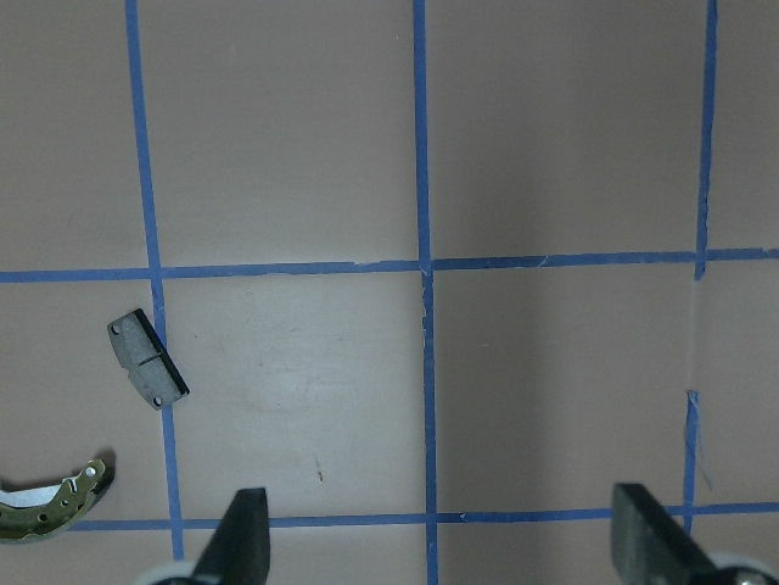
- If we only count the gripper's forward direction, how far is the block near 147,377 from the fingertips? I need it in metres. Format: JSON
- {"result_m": 0.340}
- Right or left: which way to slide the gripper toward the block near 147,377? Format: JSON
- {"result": "left"}
